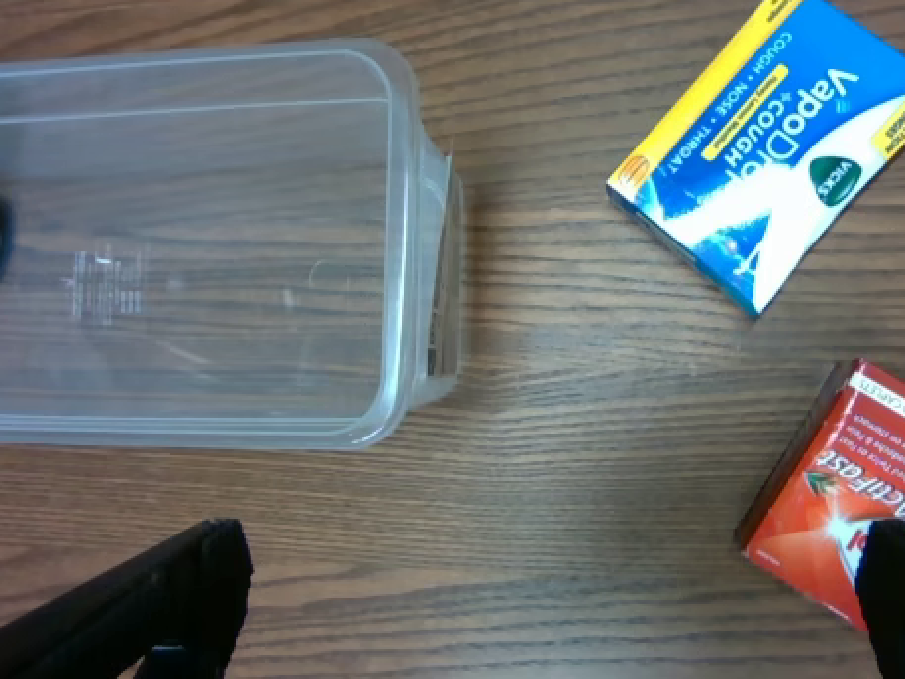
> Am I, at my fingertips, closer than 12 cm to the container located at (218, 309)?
Nope.
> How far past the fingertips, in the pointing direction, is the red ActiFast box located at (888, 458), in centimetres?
11.9 cm.
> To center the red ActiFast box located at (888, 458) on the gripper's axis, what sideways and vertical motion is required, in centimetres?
Right 12.4 cm and down 7.1 cm.
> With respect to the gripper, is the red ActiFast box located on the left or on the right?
Right.
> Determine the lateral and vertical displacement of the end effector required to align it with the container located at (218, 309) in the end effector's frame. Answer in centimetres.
Left 16.4 cm and down 5.6 cm.
